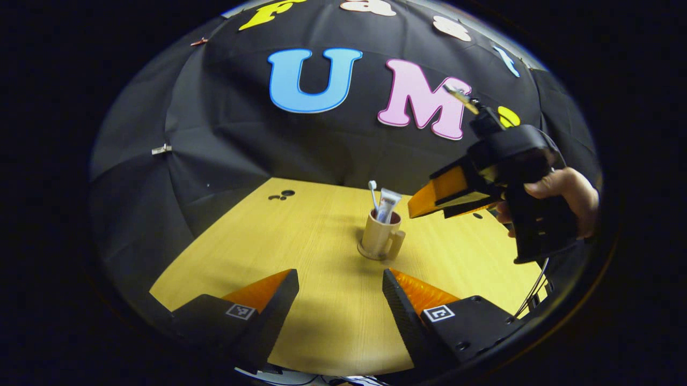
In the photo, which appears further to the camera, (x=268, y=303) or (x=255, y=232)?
(x=255, y=232)

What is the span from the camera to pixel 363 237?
16.08 inches

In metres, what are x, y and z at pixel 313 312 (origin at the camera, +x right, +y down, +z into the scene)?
(-0.050, 0.222, 0.229)

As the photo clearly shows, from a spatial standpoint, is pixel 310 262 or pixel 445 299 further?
pixel 310 262

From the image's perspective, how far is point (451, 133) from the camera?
51.9 centimetres

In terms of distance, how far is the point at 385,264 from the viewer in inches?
14.26

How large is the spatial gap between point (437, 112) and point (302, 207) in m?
0.61

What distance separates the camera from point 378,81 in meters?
0.45

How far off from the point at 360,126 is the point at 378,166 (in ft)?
0.64

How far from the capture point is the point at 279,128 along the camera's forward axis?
1.841ft

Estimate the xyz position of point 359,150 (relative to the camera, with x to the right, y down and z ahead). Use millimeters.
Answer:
(62, -201, 620)

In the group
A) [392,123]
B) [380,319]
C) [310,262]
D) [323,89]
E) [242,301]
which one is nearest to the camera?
[242,301]

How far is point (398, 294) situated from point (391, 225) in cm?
25.1

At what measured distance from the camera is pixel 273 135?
1.905 feet

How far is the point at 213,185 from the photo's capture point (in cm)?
56.4

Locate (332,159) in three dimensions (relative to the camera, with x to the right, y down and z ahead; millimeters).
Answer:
(-42, -170, 650)

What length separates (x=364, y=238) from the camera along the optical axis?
39.5 centimetres

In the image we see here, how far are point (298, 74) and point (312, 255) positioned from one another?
636mm

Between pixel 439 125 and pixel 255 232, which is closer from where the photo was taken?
pixel 255 232

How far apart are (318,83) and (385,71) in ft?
0.77

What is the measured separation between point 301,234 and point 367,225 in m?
0.17

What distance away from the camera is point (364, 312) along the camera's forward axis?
9.41 inches

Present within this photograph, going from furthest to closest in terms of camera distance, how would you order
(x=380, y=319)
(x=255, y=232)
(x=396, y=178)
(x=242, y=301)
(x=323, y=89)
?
(x=396, y=178), (x=323, y=89), (x=255, y=232), (x=380, y=319), (x=242, y=301)
